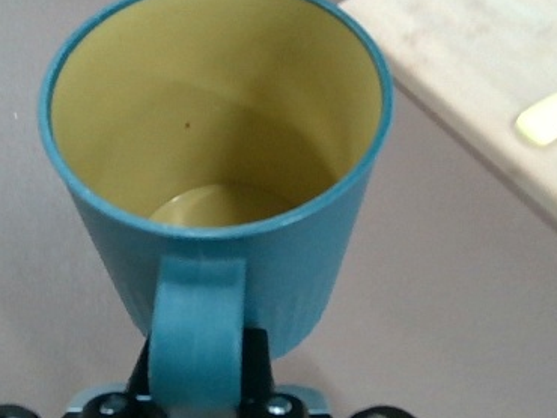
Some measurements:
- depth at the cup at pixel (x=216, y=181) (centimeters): 22
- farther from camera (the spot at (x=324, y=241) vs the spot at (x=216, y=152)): spot at (x=216, y=152)
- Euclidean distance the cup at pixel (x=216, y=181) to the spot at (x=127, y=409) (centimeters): 11
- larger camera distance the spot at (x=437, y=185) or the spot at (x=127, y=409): spot at (x=437, y=185)
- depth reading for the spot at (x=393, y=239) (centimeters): 32
